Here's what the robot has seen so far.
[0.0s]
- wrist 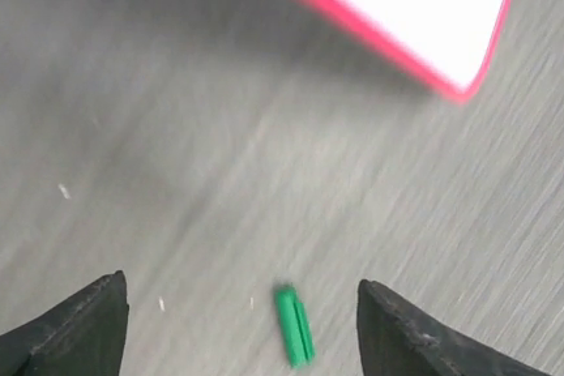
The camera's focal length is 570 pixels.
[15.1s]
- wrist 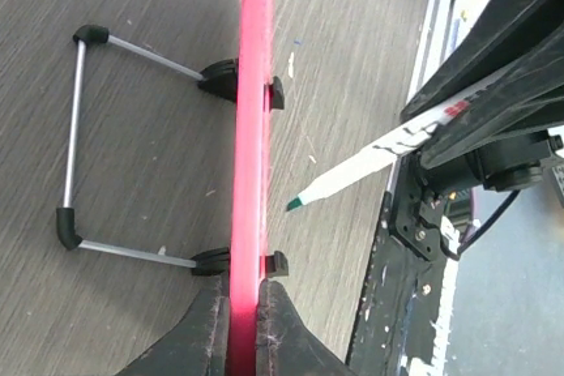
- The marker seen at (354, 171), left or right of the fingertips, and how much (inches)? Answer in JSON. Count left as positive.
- {"left_in": -1.6}
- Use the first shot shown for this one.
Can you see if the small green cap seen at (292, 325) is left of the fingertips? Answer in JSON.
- {"result": false}
